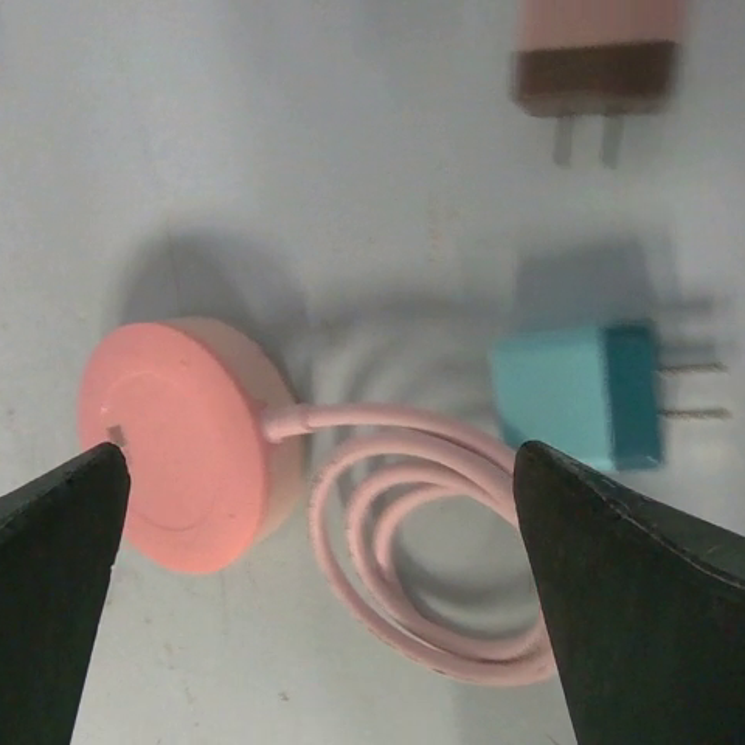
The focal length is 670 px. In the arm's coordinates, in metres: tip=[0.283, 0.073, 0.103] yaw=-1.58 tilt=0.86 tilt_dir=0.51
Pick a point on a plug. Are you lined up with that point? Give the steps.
Plug: at (573, 376)
Going straight down, the gripper lands at: (459, 383)
Offset right in the picture ≈ 0.042 m
Offset up in the picture ≈ 0.009 m
Picture right, in the arm's axes = (cos(yaw), sin(yaw)) = (cos(-1.58), sin(-1.58)) = (-0.009, -1.000)
Picture up, in the arm's axes = (-sin(yaw), cos(yaw)) = (1.000, -0.009)
Move = offset right × picture right + offset up × picture up = 0.042 × (-0.009, -1.000) + 0.009 × (1.000, -0.009) = (0.009, -0.042) m
Goal = tip + move = (0.283, 0.073) + (0.009, -0.042) = (0.292, 0.031) m
Distance to move = √(0.009² + (-0.042)²) = 0.043 m
Lined up (within 0.02 m)? 0.043 ≥ 0.02, so no
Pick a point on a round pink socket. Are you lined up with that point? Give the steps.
Round pink socket: at (180, 379)
Going straight down, the gripper lands at: (459, 383)
Offset right in the picture ≈ -0.092 m
Offset up in the picture ≈ 0.000 m
Picture right, in the arm's axes = (cos(yaw), sin(yaw)) = (cos(-1.58), sin(-1.58)) = (-0.009, -1.000)
Picture up, in the arm's axes = (-sin(yaw), cos(yaw)) = (1.000, -0.009)
Move = offset right × picture right + offset up × picture up = -0.092 × (-0.009, -1.000) + 0.000 × (1.000, -0.009) = (0.001, 0.092) m
Goal = tip + move = (0.283, 0.073) + (0.001, 0.092) = (0.284, 0.165) m
Distance to move = √(0.001² + 0.092²) = 0.092 m
Lined up (within 0.02 m)? 0.092 ≥ 0.02, so no
